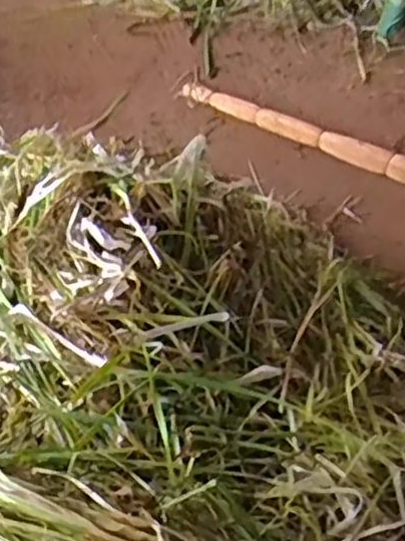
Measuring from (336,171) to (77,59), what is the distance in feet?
2.669

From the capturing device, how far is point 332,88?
5.771 feet

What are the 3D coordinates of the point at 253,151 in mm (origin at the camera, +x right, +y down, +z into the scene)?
(113, -260, 1591)

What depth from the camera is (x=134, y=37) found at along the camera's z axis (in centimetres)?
199.8

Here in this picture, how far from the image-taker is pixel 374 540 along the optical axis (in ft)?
2.475

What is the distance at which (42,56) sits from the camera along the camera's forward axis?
1.899m

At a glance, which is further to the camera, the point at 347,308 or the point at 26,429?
the point at 347,308

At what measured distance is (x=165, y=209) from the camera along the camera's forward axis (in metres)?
0.966

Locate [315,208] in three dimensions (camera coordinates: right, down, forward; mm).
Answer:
(226, -118, 1394)

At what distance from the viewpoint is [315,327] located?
966mm

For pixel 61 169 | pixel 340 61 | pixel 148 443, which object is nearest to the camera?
pixel 148 443

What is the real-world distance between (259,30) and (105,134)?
63.2cm

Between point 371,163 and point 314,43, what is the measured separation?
23.92 inches

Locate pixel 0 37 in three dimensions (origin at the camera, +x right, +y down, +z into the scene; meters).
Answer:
(-0.556, -0.624, 1.977)

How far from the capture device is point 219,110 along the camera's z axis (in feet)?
5.431

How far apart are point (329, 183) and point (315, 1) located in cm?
74.2

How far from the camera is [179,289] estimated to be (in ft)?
2.957

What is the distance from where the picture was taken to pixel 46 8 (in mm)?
2096

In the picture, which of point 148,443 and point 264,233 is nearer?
point 148,443

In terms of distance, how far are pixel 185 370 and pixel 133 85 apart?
1.173 metres

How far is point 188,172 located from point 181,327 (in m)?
0.291

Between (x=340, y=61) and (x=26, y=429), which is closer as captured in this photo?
(x=26, y=429)

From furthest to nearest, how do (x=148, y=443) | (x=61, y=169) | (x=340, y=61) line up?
(x=340, y=61) > (x=61, y=169) > (x=148, y=443)
